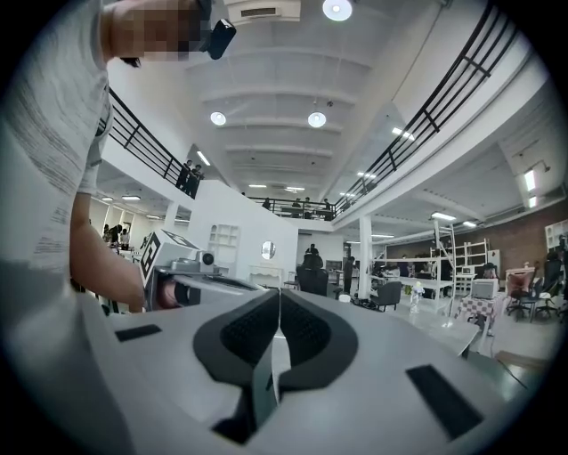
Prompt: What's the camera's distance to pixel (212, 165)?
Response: approx. 5.97 m

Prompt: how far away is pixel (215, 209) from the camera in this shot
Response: approx. 4.53 m

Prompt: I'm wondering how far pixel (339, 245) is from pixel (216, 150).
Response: approx. 8.12 m

